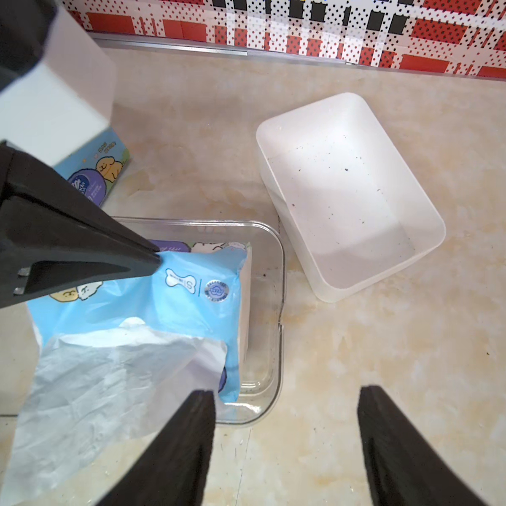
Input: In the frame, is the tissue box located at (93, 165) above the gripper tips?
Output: Yes.
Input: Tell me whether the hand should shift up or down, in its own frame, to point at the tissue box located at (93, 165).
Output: Move up.
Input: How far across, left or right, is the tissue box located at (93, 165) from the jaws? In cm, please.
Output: Around 19.9 cm left.
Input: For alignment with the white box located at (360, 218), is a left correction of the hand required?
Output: no
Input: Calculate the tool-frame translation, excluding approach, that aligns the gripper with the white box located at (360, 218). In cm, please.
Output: Move 8.6 cm right and 2.8 cm down.
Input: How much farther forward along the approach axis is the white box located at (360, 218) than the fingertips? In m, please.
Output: 0.242 m more.
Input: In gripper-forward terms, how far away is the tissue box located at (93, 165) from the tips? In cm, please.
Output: 23.3 cm more.
